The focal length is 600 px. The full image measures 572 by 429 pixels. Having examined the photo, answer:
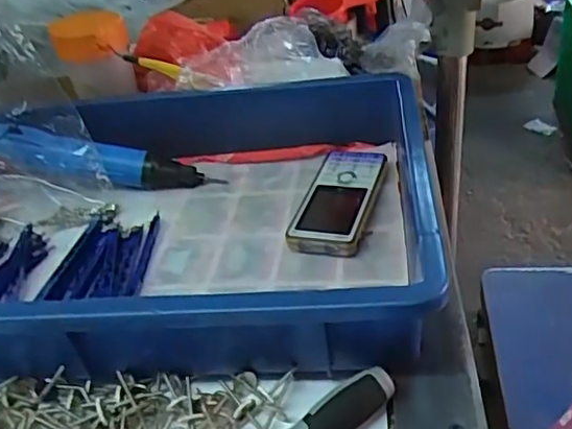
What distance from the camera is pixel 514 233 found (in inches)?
61.94

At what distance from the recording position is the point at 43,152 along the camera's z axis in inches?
21.57

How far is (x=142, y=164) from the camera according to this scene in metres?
0.560

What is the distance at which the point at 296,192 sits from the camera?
1.744 feet

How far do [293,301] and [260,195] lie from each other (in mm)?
228

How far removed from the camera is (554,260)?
57.95 inches

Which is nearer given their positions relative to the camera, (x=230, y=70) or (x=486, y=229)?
(x=230, y=70)

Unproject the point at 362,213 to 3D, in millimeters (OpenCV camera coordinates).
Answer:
(62, -1, 480)

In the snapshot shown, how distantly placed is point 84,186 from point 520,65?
2.506 meters

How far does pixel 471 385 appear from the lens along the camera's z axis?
34.6cm

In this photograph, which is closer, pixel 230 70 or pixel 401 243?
pixel 401 243

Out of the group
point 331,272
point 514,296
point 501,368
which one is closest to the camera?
point 331,272

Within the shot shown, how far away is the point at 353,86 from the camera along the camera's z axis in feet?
1.798

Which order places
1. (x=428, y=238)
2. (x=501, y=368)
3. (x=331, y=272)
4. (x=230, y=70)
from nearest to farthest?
(x=428, y=238)
(x=331, y=272)
(x=230, y=70)
(x=501, y=368)

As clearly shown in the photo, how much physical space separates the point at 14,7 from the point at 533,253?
4.195 ft

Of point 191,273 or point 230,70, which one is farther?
point 230,70

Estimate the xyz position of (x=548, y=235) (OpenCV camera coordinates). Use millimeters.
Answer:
(693, 55, 1536)

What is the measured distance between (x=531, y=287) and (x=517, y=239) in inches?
16.37

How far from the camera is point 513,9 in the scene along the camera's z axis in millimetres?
2531

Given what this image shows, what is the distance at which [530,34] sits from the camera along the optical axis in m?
2.550

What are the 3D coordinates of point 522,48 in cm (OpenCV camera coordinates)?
(105.4, -74.0, 259.5)

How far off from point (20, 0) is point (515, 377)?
94.6 centimetres

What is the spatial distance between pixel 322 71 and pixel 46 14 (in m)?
0.405
